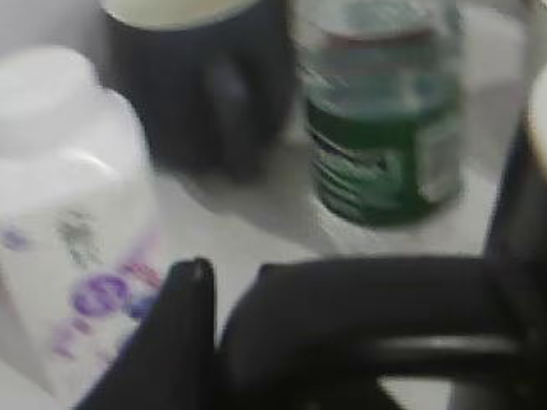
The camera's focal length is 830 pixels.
* **proximity winner the surface at (162, 41) vs the surface at (295, 409):** surface at (295, 409)
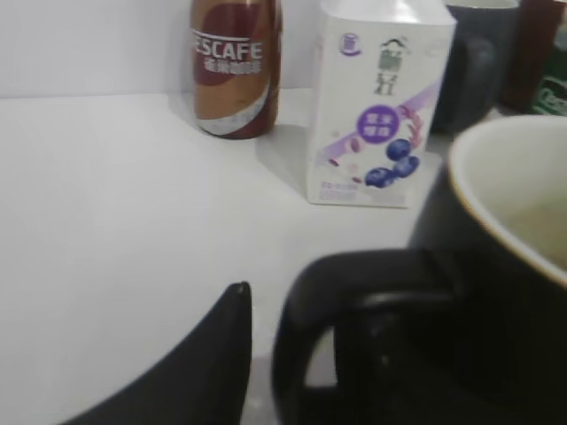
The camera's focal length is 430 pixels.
* **proximity winner the surface at (205, 91) vs the surface at (2, 284):** surface at (2, 284)
